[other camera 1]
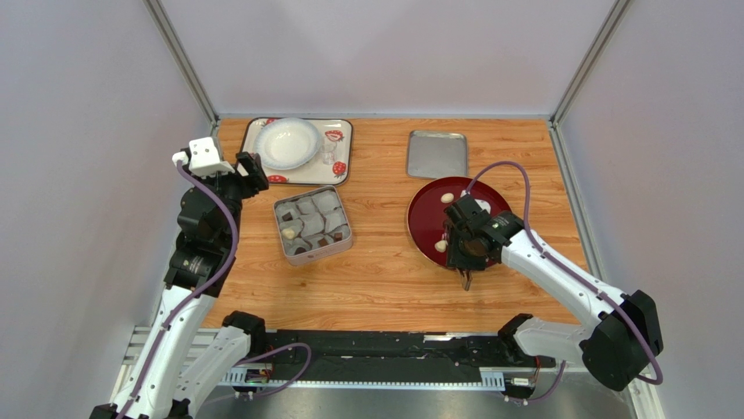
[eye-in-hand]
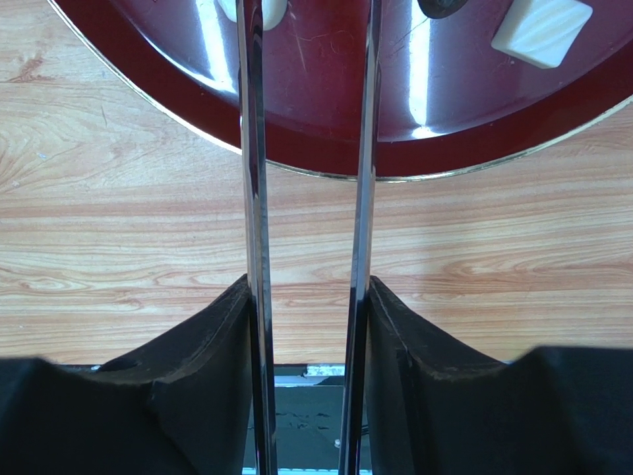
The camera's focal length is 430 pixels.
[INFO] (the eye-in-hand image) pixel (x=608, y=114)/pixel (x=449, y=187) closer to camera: Pixel (x=608, y=114)
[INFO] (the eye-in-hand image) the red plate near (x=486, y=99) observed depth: 0.195 m
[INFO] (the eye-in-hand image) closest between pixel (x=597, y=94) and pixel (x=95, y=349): Pixel (x=597, y=94)
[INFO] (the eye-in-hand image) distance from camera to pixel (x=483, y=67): 0.188 m
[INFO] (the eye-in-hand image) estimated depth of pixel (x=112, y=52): 0.175 m
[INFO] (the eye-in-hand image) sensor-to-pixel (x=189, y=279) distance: 0.264 m
